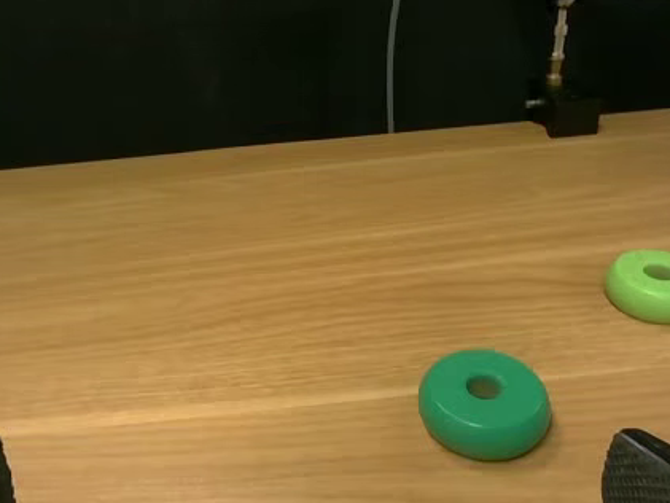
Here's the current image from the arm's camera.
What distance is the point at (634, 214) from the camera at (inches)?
The camera is 17.9 in from the point at (634, 214).
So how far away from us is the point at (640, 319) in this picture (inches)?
About 13.9 in.
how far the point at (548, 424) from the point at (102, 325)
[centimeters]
Straight line: 25.4 cm.
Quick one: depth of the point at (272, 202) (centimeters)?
Depth: 50.1 cm.
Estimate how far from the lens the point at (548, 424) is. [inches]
About 10.9 in from the camera.
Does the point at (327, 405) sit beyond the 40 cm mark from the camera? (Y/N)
N
